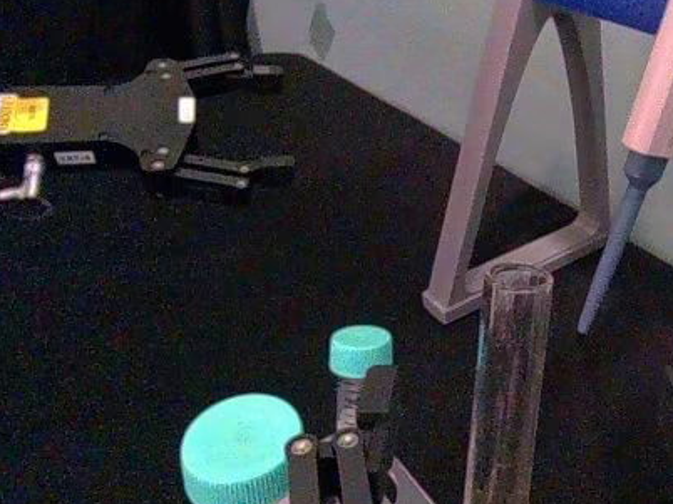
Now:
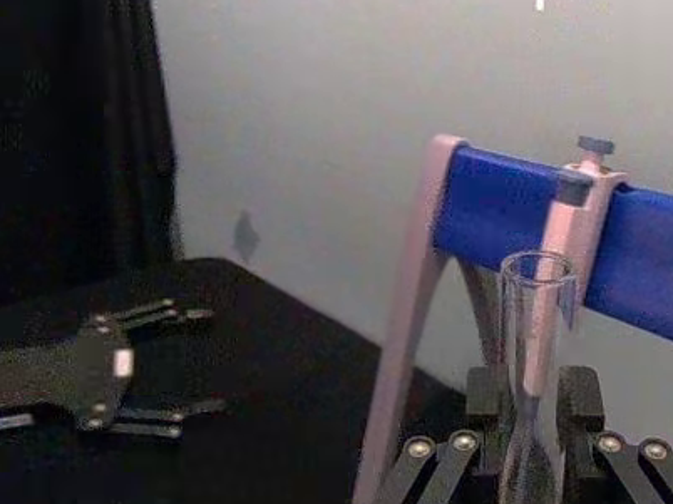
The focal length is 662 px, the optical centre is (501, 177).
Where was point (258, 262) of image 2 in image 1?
[334, 58]
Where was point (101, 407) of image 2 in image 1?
[164, 151]
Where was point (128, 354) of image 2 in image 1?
[191, 102]
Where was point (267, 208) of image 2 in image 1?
out of view
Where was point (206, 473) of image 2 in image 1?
[280, 245]
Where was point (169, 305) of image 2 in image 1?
[235, 59]
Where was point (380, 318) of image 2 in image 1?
[461, 115]
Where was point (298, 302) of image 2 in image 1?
[376, 98]
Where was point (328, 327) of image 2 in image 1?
[406, 123]
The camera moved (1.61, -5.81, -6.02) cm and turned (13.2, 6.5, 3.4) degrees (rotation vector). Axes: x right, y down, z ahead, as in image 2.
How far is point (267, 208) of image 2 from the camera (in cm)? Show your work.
In image 1: out of view, so can't triangulate
Depth by eye ≈ 82.8 cm
